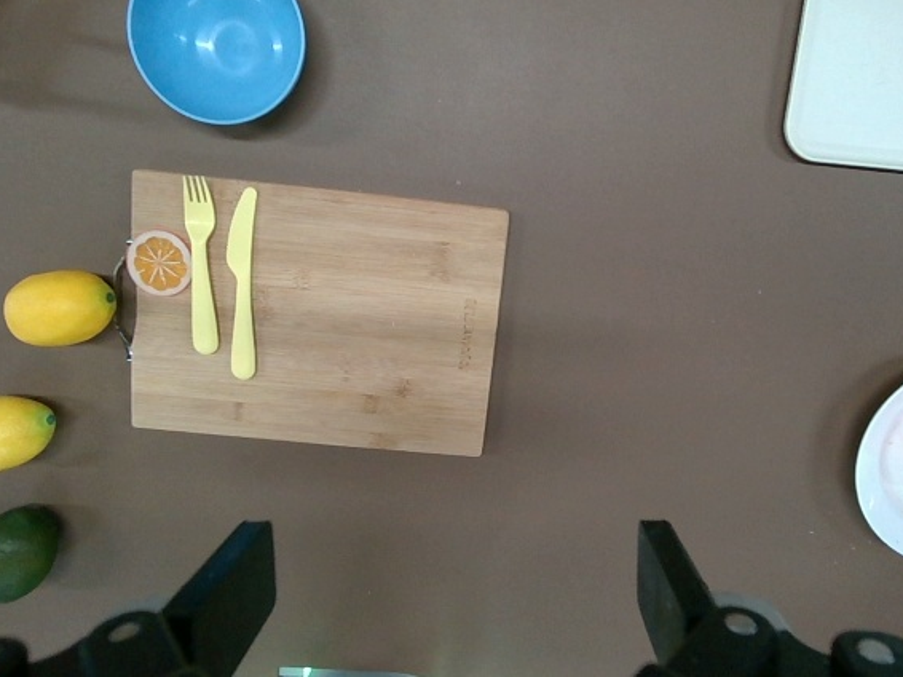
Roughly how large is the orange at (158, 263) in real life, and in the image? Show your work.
Actual size ≈ 5.7 cm
Edges: (158, 230), (158, 294)
Size in pixels = 294 - 230 = 64 px
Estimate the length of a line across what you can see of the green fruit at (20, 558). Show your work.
Actual size ≈ 7.9 cm
Edges: (20, 506), (20, 597)
Size in pixels = 597 - 506 = 91 px
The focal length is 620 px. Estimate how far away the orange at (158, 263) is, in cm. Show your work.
Distance from the camera = focal length · actual size / size in pixels = 620 · 5.7 / 64 = 55.2 cm
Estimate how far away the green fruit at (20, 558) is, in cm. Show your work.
Distance from the camera = focal length · actual size / size in pixels = 620 · 7.9 / 91 = 53.8 cm
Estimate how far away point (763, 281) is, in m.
0.595
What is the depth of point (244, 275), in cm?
54.9
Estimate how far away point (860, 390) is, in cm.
62.4
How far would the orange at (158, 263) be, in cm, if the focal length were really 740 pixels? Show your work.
Distance from the camera = focal length · actual size / size in pixels = 740 · 5.7 / 64 = 65.9 cm
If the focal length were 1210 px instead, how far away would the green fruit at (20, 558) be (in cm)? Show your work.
Distance from the camera = focal length · actual size / size in pixels = 1210 · 7.9 / 91 = 105.0 cm
